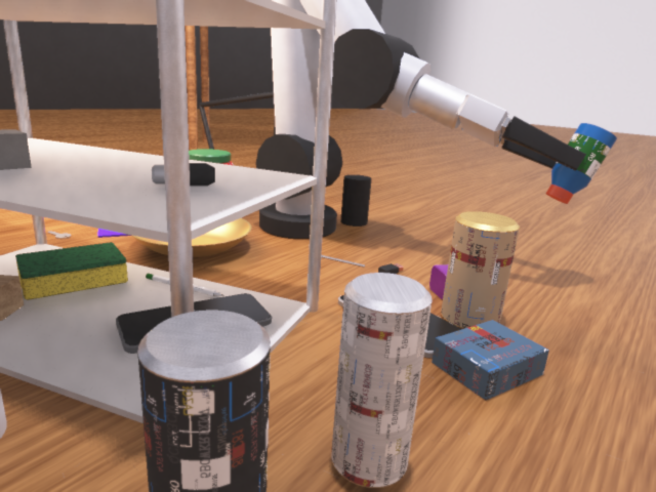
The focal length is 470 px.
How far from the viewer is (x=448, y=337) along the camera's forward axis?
0.45 m

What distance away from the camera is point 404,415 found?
29.2 cm

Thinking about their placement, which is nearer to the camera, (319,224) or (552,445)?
(552,445)

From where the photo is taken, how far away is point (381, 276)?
0.30m

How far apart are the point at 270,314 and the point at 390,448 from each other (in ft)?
0.77

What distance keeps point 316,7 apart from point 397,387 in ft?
1.92

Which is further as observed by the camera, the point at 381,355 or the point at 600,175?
the point at 600,175

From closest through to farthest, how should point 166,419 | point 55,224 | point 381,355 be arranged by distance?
point 166,419 → point 381,355 → point 55,224

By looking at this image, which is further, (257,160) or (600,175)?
(600,175)

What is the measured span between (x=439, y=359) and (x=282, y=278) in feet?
0.83

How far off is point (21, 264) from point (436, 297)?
486mm

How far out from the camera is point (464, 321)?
0.52 m

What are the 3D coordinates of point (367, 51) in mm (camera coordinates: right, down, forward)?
(53, -260, 632)

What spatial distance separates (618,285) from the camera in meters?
0.68

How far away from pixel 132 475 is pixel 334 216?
564 mm

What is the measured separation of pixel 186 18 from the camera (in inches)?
17.42

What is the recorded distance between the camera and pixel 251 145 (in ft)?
6.09

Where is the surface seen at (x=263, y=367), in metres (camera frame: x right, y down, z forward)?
(-0.032, 0.061, 0.237)

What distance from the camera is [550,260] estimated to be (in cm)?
76.4

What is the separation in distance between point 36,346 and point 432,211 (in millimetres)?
788

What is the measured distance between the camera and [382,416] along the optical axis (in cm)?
28.7

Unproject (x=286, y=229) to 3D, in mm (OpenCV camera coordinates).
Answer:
(-68, -28, 779)

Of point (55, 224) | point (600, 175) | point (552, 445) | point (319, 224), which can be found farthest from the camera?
point (600, 175)
